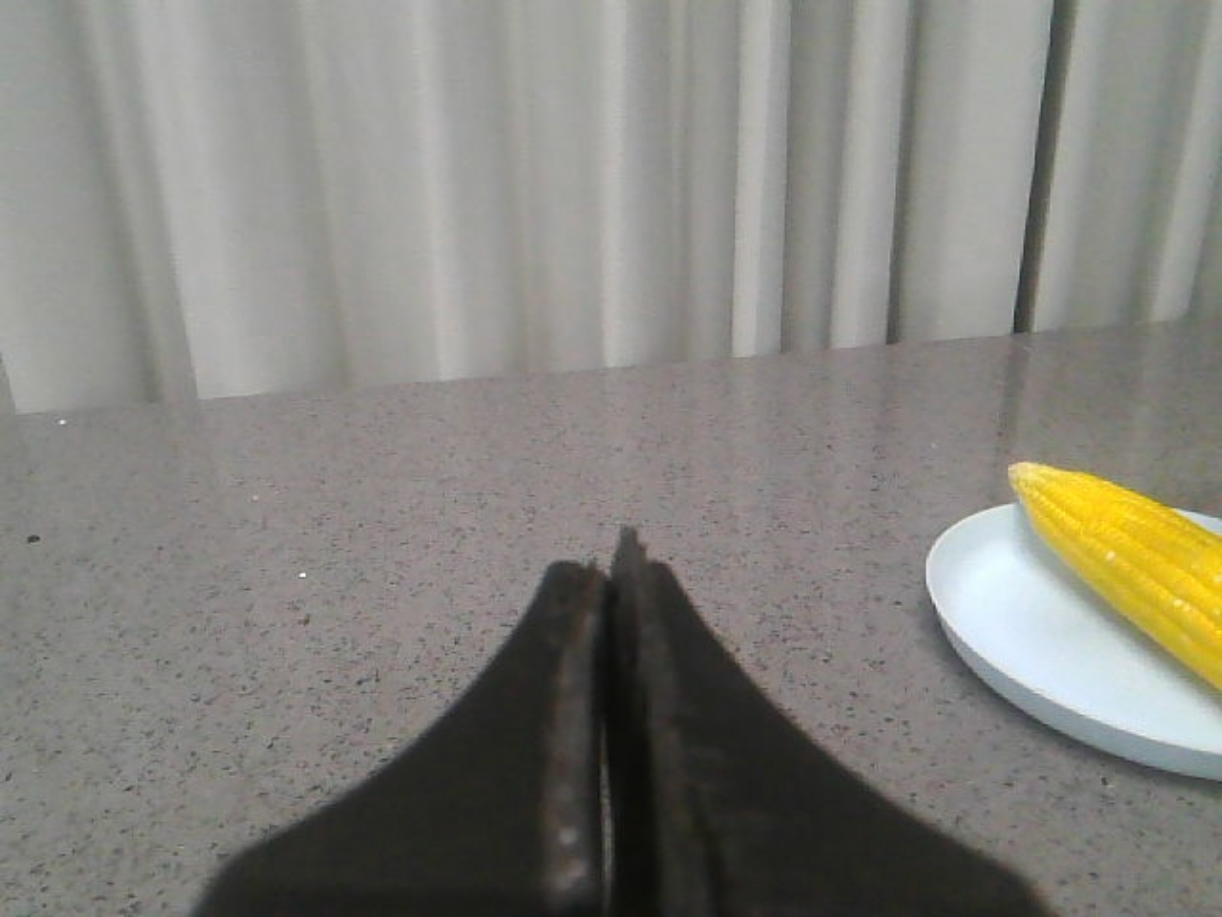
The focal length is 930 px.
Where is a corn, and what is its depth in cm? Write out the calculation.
Pixel: (1152, 562)
Edges: (1101, 595), (1170, 511)
Size in pixels = sqrt((1170 - 1101)^2 + (595 - 511)^2) = 109 px
True size: about 4.8 cm
Depth = focal length * true size / size in pixels = 930 * 4.8 / 109 = 41.0 cm
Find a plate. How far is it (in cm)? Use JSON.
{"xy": [1033, 631], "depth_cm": 40.0}
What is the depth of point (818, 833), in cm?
6.4
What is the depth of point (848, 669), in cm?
38.6
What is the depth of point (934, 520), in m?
0.500
